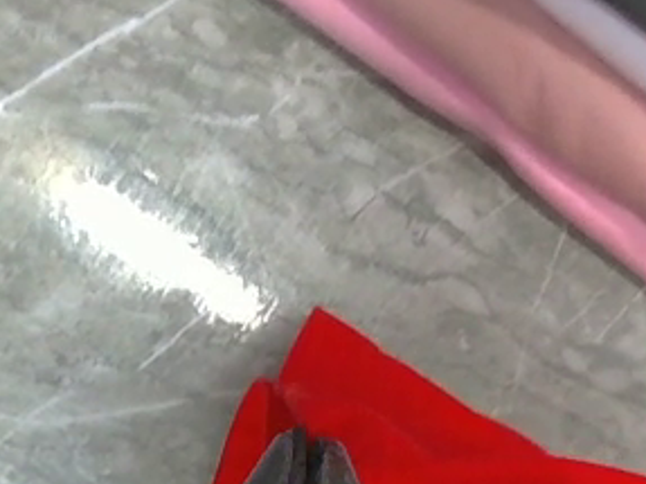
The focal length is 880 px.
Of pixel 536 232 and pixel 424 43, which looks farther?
pixel 536 232

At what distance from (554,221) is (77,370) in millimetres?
145

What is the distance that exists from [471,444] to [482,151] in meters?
0.088

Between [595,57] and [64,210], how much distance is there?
14.2 cm

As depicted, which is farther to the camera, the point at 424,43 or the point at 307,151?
the point at 307,151

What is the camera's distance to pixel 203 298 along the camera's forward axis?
24.4 cm

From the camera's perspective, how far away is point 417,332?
25.5 cm

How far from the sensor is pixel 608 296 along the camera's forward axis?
0.878ft

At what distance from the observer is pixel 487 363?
258 mm

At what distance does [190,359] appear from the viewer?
0.794 feet

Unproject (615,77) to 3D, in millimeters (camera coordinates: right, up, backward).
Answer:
(72, 40, -221)

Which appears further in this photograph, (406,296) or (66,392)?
(406,296)

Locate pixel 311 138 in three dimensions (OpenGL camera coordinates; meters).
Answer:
(-0.003, 0.029, -0.254)

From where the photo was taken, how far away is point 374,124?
0.848ft

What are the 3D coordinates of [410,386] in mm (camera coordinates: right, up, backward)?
(24, -40, -241)

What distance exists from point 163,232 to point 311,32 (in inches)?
2.78

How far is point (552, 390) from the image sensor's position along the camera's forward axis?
0.858 feet

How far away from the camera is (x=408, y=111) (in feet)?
0.855

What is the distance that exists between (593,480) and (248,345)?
0.101 metres

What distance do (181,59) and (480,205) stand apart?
94 mm

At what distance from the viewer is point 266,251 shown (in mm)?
249
